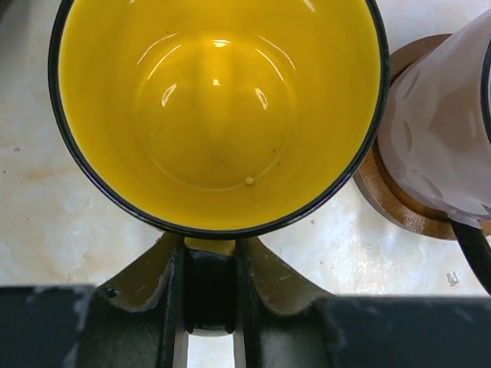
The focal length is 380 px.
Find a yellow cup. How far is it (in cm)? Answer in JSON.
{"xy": [218, 73], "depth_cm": 15.3}
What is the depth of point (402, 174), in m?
0.179
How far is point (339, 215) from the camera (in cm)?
20.5
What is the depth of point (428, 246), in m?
0.203
